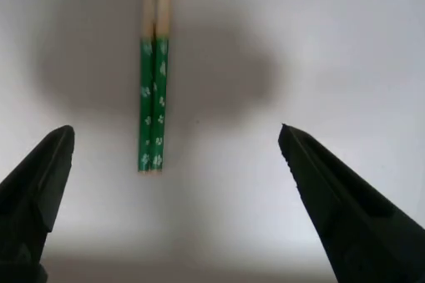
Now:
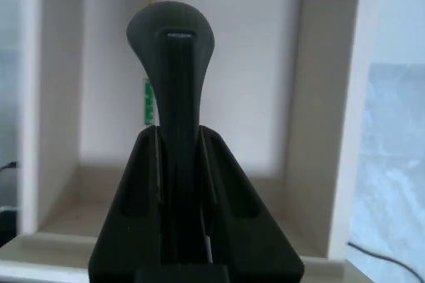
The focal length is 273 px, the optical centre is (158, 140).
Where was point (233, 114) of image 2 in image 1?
[357, 153]
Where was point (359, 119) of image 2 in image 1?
out of view
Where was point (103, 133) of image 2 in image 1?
hidden
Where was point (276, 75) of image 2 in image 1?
out of view
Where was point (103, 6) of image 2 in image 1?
out of view
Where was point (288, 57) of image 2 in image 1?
out of view
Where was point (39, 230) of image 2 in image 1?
out of view
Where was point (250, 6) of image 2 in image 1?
out of view
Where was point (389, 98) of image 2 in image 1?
out of view
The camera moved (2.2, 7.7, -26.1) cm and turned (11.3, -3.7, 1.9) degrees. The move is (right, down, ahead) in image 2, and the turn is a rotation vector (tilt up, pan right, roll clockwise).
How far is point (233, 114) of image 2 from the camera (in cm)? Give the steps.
Match in image 1: (357, 153)
Lens distortion: small
With the camera's turn undone = (357, 153) rotated by (-11.3, 3.7, -1.9) degrees = (393, 203)
Parallax in x = 393 - 233 = 160 px
Pixels from centre = 393 - 158 = 235 px
Depth = (focal length · move right - pixels from centre · move ahead) / parallax = (273 · 2.2 - 235 · (-26.1)) / 160 = (600.6 - (-6133.5)) / 160 = 6734.1 / 160 = 42.1 cm
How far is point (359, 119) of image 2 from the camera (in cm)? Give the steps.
Match in image 1: out of view, so can't triangulate
Estimated depth ≈ 27.8 cm
